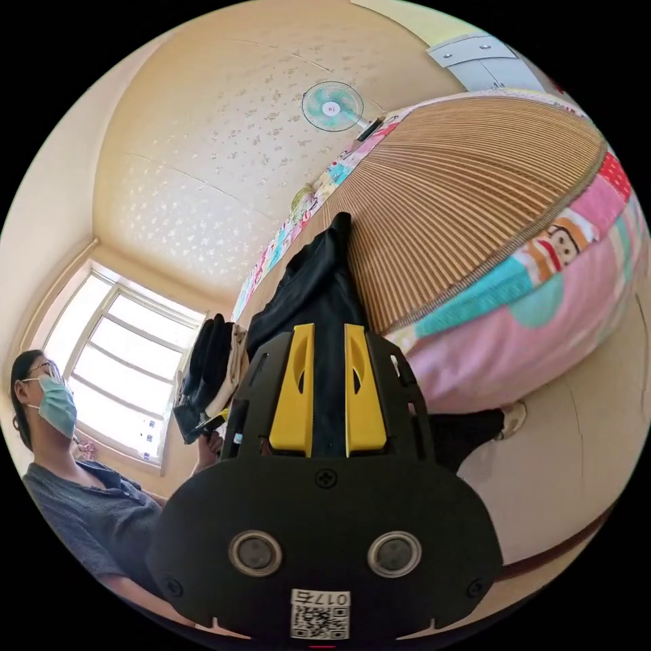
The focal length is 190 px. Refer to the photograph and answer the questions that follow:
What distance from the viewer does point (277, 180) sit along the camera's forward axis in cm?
120.1

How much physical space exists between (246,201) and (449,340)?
5.975ft

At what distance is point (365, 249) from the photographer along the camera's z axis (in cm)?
33.2

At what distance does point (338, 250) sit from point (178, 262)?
231.0cm

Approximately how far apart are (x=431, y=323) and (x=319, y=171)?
1604 millimetres

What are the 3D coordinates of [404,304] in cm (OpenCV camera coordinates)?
(9.4, -3.4, 21.4)

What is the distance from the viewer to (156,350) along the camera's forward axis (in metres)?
1.639

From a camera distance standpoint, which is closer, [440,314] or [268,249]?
[440,314]

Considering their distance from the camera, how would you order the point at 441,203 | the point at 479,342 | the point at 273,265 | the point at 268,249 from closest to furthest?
the point at 479,342 < the point at 441,203 < the point at 273,265 < the point at 268,249

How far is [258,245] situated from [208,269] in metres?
0.708

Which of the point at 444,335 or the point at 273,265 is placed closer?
the point at 444,335

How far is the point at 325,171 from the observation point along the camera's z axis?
1.140 m

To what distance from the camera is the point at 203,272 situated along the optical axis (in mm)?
1884

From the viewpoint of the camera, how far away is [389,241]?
0.277 m

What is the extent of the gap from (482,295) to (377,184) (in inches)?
17.14

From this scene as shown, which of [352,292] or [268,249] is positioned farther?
[268,249]

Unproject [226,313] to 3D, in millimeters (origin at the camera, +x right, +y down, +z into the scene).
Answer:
(-1255, -247, 2194)

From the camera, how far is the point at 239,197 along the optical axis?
1.283 metres

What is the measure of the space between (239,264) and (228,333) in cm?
141.6

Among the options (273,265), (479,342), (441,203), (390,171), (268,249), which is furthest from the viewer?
(268,249)

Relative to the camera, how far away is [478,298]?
139mm

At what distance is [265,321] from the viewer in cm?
57.9

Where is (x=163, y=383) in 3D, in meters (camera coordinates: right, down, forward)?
(-1.734, 0.533, 1.528)
